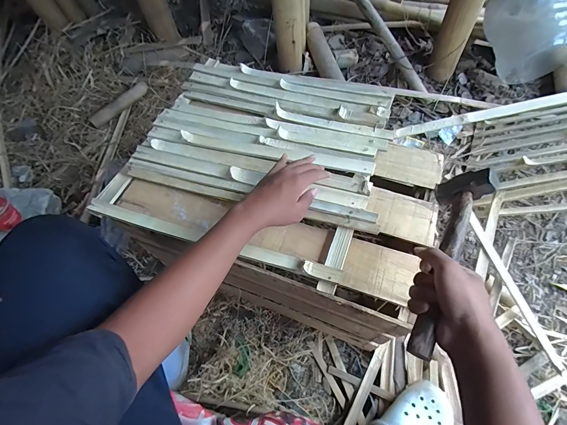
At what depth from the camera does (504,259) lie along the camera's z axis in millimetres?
785

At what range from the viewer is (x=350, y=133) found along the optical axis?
64.7cm

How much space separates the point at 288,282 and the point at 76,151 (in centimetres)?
89.6

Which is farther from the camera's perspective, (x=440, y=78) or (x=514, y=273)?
(x=440, y=78)

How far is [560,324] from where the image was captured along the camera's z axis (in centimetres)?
78.7

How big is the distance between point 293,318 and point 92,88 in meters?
1.08

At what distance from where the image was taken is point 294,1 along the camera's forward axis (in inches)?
37.26

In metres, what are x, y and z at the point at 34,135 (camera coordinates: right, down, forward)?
(-0.854, -0.266, 1.056)

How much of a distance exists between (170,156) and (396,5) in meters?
1.02

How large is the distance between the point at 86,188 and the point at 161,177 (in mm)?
519

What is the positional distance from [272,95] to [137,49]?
75.2cm

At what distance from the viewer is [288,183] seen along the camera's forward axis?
47.3 centimetres

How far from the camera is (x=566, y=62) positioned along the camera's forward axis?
103.1 centimetres

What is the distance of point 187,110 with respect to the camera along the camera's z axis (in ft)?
2.36

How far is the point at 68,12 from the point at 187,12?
46.5 cm

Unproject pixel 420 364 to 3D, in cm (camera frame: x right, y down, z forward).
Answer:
(32.2, 35.9, 72.4)

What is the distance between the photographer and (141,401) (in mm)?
429

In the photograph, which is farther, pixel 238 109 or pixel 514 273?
pixel 514 273

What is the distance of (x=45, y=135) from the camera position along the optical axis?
3.472 ft

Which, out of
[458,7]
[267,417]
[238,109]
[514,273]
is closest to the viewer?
[267,417]

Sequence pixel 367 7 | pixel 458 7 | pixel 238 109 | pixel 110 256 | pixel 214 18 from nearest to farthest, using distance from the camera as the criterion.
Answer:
1. pixel 110 256
2. pixel 238 109
3. pixel 458 7
4. pixel 367 7
5. pixel 214 18

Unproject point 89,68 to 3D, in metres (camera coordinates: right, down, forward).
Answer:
(-0.704, -0.525, 1.118)

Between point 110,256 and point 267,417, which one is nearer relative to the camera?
point 110,256
